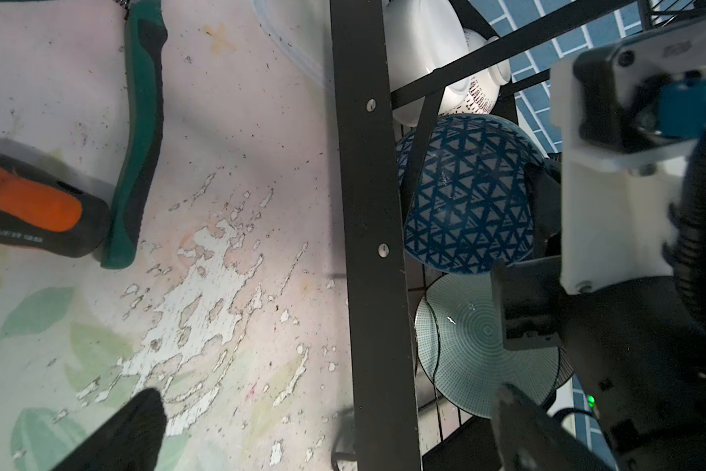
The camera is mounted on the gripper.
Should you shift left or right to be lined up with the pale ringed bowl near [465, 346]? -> right
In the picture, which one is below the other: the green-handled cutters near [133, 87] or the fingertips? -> the fingertips
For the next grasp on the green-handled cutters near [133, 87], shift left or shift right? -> left
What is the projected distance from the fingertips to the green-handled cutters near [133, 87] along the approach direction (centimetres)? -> 11.9 cm
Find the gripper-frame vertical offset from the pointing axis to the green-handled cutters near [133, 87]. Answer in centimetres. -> up: 6.2 cm
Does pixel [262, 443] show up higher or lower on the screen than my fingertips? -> lower
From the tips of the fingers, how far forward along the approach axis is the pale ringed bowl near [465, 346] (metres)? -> 0.164 m
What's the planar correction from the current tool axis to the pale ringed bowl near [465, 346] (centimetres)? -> right: 13.5 cm and down: 16.4 cm
